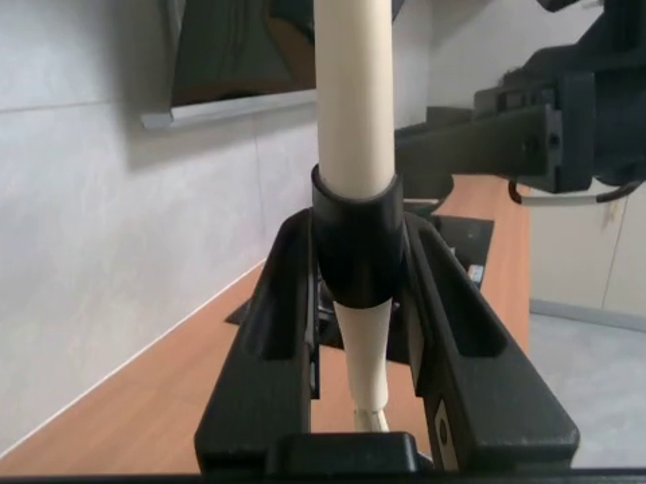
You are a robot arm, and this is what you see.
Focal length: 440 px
The point at <280, 128> is farther from the camera than the point at <155, 213> by 0.274 m.
Between the point at <151, 344> and the point at <627, 339>, the distance is 1.843 m.
The depth at the point at <447, 101> is 1.967 m.
A string stretched from the point at <280, 128> to the point at <155, 213> would measure 0.382 m.
The point at <176, 270> appears at a camera distance of 0.755 m.
A string stretched from the point at <176, 270> to the point at <635, 324> would measure 1.854 m.
The depth of the point at <151, 344> is 0.731 m.
Measured from the camera, the point at <627, 339> is 1.750 m away.
